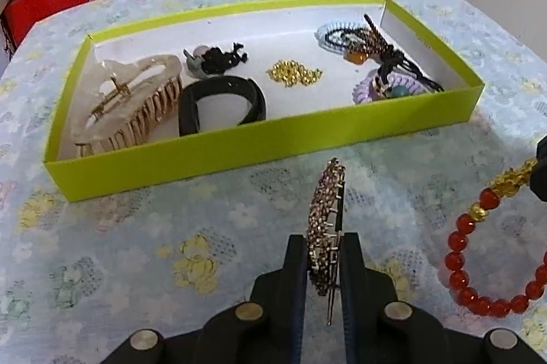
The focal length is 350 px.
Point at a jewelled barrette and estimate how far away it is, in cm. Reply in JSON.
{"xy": [325, 218], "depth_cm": 11.9}
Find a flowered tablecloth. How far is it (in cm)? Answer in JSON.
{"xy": [74, 274], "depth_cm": 13.3}
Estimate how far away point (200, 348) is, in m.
0.064
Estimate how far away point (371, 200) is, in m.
0.183
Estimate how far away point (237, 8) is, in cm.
26.9
